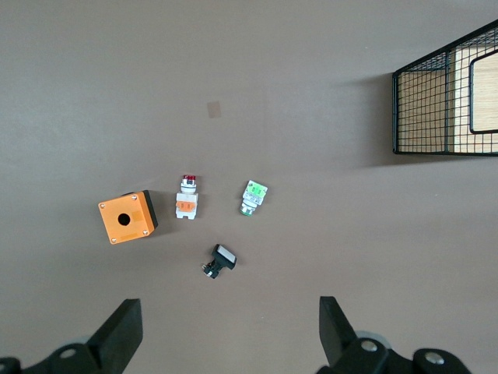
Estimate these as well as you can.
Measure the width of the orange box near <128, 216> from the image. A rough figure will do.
I'd estimate 0.09 m.
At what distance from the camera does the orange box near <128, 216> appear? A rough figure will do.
0.53 m, roughly.
